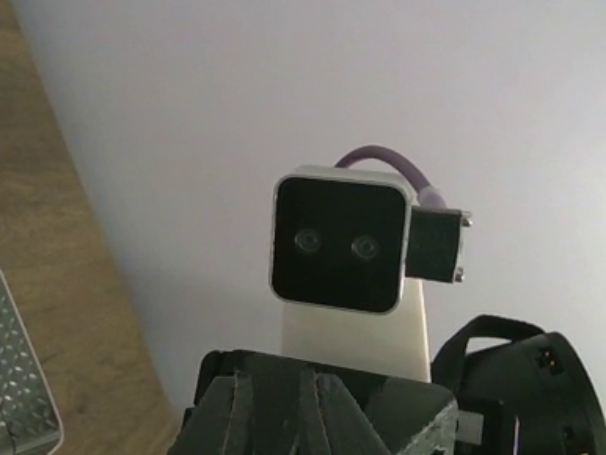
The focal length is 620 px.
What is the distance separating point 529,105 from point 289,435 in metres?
0.65

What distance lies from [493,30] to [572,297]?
1.043 feet

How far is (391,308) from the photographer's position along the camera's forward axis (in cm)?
19.4

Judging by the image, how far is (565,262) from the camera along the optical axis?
717mm

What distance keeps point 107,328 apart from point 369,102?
1.288 ft

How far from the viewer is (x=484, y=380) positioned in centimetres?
26.2

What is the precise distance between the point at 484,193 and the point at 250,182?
0.907 feet

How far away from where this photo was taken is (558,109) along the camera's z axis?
0.70 m

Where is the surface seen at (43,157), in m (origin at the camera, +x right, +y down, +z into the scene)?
(-0.286, -0.077, 0.658)

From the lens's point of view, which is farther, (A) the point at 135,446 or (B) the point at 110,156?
(B) the point at 110,156

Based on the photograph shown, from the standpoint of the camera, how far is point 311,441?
0.07 meters

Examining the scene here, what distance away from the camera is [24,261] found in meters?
0.56

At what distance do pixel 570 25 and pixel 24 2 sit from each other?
2.206 ft

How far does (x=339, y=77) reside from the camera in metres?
0.73

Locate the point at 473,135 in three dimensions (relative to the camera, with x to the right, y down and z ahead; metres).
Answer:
(0.196, -0.107, 0.716)

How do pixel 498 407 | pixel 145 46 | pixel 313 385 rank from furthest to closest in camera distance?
pixel 145 46 → pixel 498 407 → pixel 313 385

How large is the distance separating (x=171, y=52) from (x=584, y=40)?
484 millimetres

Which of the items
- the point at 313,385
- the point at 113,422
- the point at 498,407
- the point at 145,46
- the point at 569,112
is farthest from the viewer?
the point at 145,46

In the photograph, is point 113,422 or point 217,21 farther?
point 217,21

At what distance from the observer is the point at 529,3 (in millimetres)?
693

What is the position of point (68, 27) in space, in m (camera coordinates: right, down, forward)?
(-0.302, -0.258, 0.762)

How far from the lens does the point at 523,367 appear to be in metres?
0.26

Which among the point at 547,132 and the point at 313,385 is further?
the point at 547,132
